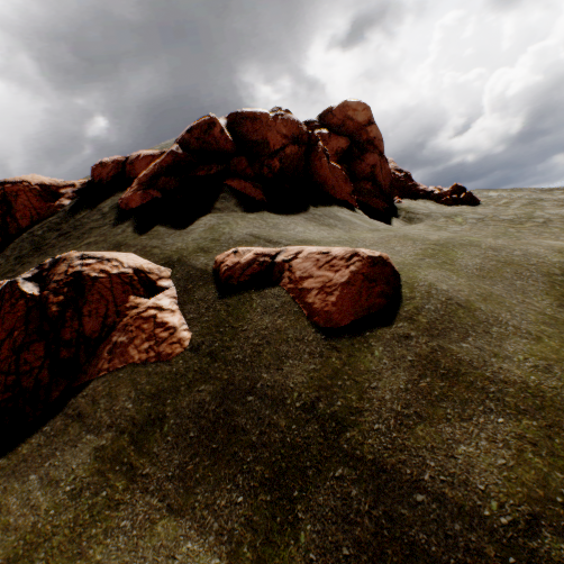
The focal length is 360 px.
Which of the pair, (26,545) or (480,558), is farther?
(26,545)

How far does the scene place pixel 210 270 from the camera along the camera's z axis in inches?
410

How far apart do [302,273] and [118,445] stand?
208 inches

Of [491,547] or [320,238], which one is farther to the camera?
[320,238]

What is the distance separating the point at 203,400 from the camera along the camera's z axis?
7.11 metres

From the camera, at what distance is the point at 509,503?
4623mm

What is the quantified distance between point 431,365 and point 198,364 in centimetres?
476

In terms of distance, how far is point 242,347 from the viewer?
7877mm

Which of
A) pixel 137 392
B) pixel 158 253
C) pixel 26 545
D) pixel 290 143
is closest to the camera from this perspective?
pixel 26 545

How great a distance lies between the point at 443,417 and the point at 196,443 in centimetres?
426

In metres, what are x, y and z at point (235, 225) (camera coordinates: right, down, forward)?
(-1.66, -2.04, 12.84)

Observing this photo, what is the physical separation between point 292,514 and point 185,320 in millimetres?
5235

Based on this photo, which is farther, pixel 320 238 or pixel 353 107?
pixel 353 107

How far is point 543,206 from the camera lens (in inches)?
929

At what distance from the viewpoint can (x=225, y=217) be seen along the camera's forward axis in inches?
537

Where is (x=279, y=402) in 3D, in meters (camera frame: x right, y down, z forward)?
(-0.05, 2.19, 6.58)

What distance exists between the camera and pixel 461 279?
9.14m

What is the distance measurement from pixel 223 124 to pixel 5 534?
16887 mm

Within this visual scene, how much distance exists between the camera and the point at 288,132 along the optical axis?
17.5 m

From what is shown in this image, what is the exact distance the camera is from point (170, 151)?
16.1 meters

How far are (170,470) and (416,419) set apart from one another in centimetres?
424

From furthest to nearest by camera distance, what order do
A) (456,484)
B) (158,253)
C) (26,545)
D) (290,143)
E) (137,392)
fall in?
(290,143) > (158,253) > (137,392) > (26,545) > (456,484)

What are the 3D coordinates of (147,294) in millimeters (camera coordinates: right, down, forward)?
(-3768, 354, 10216)
